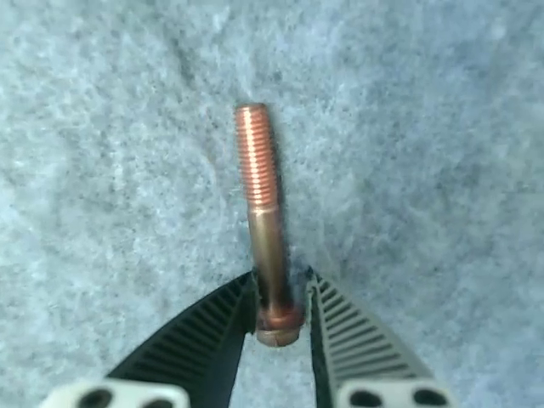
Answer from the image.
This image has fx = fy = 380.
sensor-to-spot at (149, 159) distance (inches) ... 4.2
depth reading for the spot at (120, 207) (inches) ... 4.4
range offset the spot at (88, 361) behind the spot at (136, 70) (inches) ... 1.5
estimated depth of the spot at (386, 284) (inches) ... 5.5
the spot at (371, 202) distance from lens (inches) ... 4.9
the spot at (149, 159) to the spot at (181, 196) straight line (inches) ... 0.6
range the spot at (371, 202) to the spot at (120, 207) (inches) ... 3.1
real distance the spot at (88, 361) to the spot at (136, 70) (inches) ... 4.0
